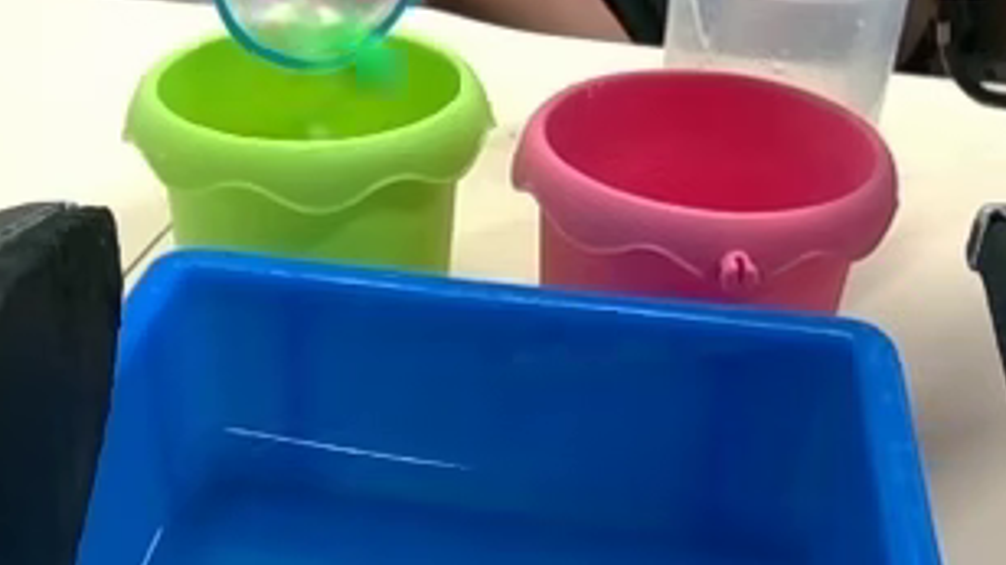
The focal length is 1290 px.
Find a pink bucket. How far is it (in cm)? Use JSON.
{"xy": [733, 187], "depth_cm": 40.8}
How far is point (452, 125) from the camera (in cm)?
38.7
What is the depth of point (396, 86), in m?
0.430
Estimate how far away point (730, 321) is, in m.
0.320
